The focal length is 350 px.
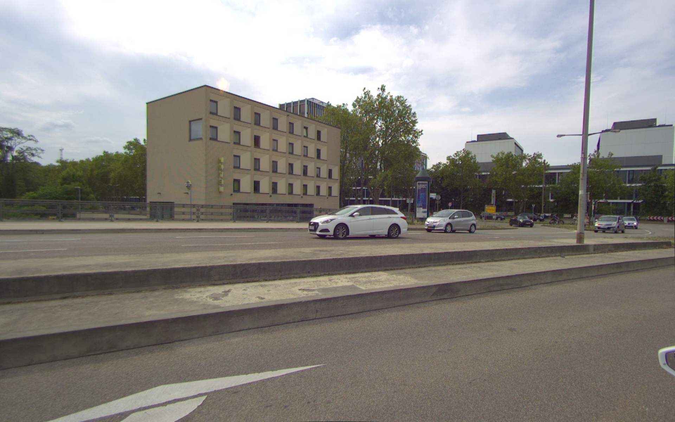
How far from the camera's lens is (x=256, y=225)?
18.8 meters

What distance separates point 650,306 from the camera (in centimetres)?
555

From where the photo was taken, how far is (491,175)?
7727 centimetres

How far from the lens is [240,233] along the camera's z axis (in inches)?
583

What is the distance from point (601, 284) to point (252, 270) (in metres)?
7.10

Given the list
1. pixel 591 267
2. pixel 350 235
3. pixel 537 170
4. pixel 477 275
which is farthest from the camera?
pixel 537 170

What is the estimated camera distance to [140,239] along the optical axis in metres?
11.4

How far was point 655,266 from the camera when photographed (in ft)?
32.7

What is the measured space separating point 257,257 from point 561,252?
9.04 meters

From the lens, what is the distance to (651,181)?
6321 cm

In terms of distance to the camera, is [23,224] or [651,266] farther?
[23,224]

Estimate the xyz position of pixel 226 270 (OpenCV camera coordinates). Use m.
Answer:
(-1.81, 0.87, 5.56)

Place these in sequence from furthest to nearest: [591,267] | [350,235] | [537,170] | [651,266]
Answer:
[537,170] > [350,235] > [651,266] > [591,267]

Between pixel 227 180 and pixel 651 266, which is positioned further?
pixel 227 180

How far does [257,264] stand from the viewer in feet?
19.1

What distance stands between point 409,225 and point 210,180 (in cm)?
2894

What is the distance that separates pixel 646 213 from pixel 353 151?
177 feet

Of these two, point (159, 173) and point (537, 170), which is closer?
point (159, 173)

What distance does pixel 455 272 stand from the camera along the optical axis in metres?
6.79

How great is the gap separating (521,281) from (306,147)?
4692 cm

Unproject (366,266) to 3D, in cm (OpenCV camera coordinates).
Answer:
(54, 102, 699)

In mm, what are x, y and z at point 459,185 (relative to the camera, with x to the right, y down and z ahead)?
(26367, -5888, 76456)

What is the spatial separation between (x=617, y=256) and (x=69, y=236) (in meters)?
17.6
